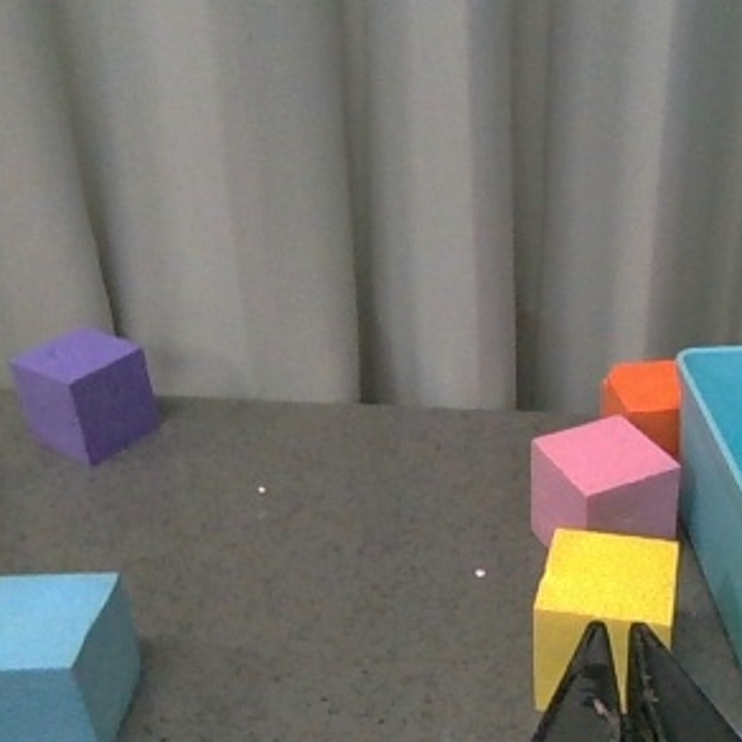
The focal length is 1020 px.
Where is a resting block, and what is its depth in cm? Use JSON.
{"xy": [85, 390], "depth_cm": 62.5}
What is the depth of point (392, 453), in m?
0.653
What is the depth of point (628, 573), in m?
0.445
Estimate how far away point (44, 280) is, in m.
0.673
